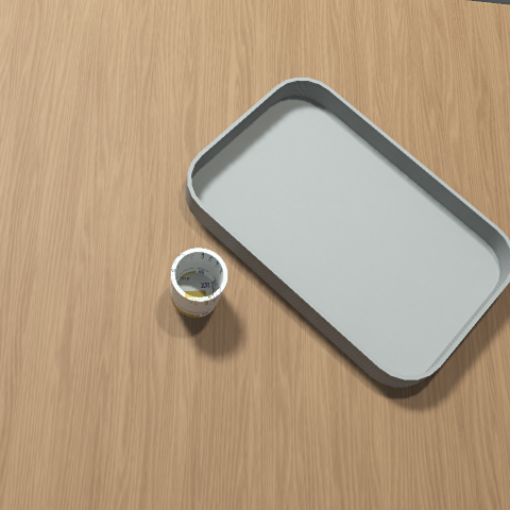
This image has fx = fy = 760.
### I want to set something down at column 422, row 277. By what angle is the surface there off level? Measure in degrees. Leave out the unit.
0

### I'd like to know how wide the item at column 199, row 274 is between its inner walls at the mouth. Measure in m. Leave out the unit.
0.042

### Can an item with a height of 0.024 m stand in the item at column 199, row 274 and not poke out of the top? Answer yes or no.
Yes

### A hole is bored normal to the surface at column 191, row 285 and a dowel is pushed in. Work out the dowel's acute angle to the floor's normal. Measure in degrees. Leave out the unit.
0

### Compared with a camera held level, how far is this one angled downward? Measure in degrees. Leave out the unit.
66

